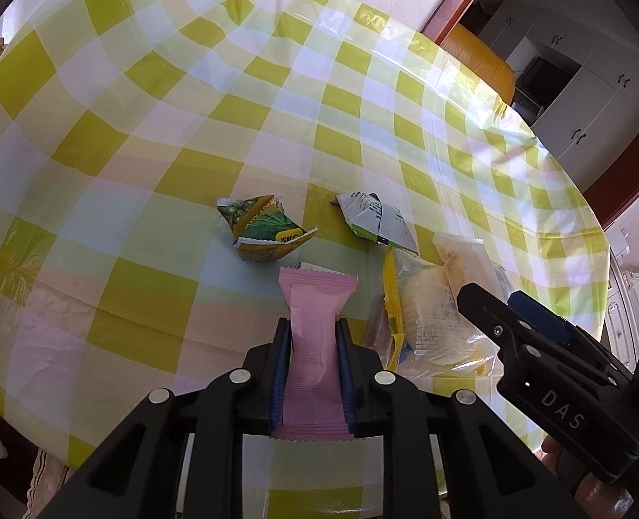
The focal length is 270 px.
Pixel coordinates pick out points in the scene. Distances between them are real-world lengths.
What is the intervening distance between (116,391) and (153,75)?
0.28m

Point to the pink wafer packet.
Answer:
(315,320)

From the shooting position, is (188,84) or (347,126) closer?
(188,84)

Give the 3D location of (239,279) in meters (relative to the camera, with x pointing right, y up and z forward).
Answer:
(-0.048, -0.012, 0.154)

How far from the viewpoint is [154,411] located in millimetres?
54

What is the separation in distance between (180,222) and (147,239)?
25mm

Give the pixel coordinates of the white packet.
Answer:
(377,222)

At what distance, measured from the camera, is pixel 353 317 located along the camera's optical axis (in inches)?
6.76

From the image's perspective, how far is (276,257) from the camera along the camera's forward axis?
0.16m

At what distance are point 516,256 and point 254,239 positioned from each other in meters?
0.40

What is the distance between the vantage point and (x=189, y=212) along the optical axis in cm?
16.2

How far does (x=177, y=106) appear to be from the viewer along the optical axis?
0.20 m

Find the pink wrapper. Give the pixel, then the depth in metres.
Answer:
[314,354], 0.100 metres

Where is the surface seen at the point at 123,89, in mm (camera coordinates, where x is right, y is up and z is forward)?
(-185, 163, 160)

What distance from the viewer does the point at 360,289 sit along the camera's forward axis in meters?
0.18

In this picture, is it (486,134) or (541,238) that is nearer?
(541,238)

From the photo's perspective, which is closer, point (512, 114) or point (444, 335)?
point (444, 335)

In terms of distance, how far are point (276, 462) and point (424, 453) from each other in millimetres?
100

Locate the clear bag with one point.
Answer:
[428, 320]

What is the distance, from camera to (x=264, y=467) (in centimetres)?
10.4

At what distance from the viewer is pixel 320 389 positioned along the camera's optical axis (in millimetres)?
89

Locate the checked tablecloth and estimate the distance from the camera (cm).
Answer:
(140, 156), 16.6 cm
